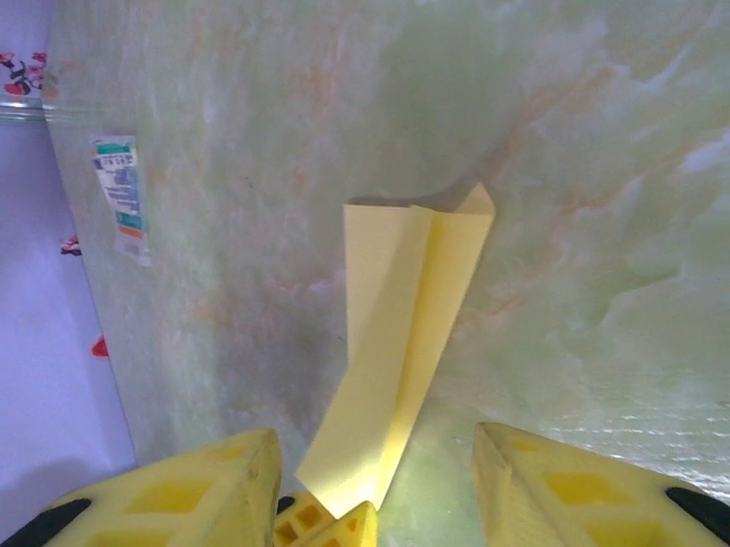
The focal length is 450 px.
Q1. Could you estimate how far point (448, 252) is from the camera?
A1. 17.5 centimeters

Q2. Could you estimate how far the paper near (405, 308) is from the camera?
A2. 19.3 centimeters

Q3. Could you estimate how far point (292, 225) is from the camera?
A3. 24.8 centimeters

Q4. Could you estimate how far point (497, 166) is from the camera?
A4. 15.4 centimeters

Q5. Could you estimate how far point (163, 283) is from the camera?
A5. 41.6 centimeters

